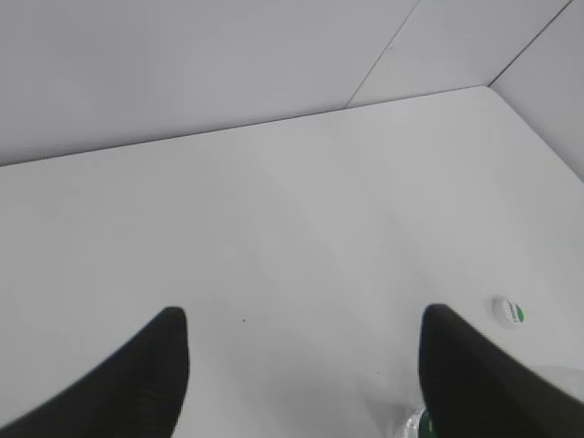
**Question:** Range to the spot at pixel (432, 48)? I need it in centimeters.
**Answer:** 59

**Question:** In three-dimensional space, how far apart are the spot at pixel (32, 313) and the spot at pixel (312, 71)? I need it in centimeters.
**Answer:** 34

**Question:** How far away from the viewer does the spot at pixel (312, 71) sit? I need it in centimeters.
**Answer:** 49

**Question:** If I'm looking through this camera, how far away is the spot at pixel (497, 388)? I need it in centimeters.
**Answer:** 8

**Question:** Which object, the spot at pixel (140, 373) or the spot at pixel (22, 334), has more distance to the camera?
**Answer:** spot at pixel (22, 334)

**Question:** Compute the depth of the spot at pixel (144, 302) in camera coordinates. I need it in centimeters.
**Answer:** 35

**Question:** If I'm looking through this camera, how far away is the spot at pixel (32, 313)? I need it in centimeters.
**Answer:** 31

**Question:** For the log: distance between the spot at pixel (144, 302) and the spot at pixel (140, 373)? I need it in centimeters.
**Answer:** 27

